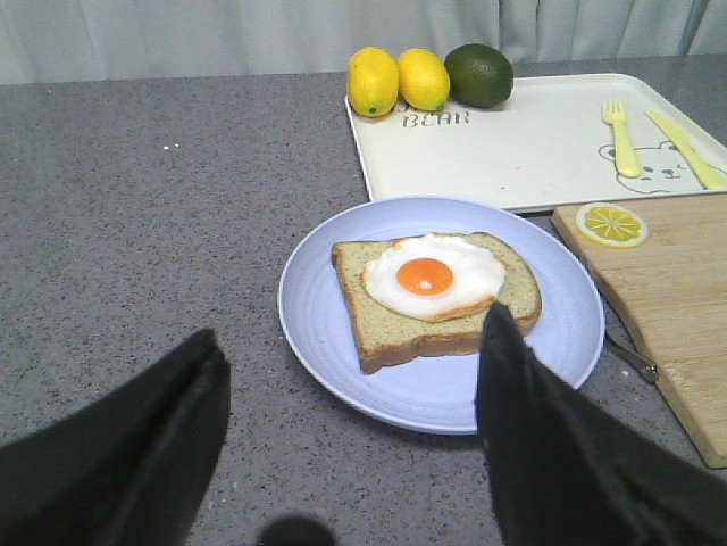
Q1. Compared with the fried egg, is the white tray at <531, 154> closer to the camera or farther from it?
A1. farther

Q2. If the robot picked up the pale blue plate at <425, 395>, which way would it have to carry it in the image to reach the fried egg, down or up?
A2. up

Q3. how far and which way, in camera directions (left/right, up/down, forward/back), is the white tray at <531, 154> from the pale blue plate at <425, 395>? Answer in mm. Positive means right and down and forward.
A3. 136, -194, 228

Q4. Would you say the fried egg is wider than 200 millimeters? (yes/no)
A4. no

